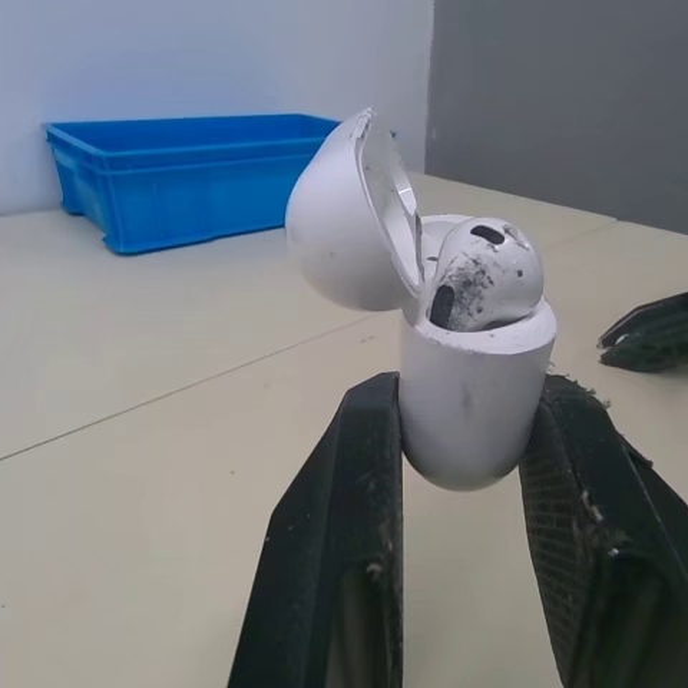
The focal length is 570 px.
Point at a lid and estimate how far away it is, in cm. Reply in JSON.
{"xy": [353, 228], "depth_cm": 6.5}
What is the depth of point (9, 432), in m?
0.250
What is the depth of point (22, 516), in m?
0.207
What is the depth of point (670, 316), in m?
0.302
